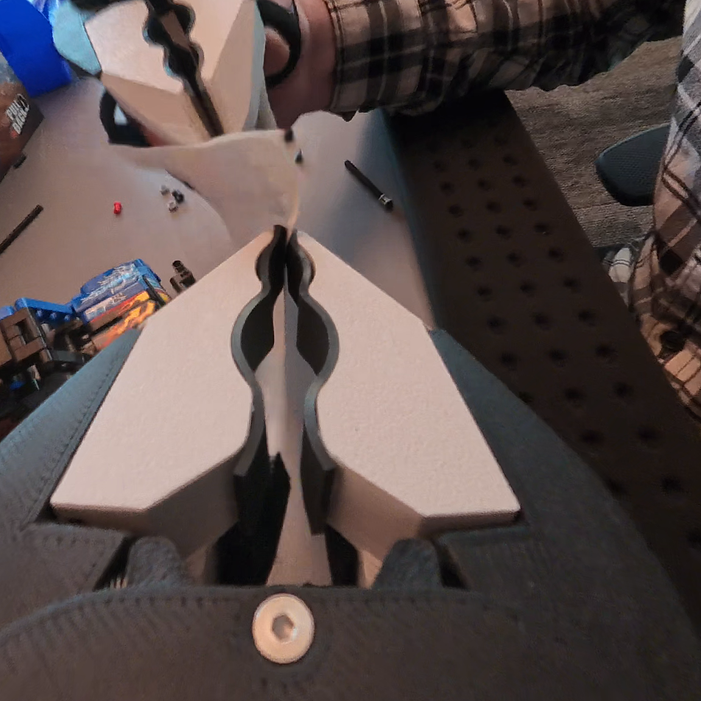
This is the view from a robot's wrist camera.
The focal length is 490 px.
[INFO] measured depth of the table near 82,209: 376 mm
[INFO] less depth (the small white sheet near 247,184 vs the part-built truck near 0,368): the small white sheet
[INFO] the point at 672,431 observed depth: 247 mm
